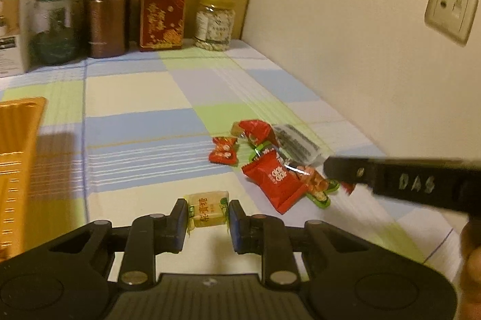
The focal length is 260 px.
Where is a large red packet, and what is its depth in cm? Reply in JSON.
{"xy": [281, 186], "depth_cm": 26.6}
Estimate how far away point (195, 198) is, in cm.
14.8
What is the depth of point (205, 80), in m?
0.491
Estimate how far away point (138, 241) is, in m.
0.081
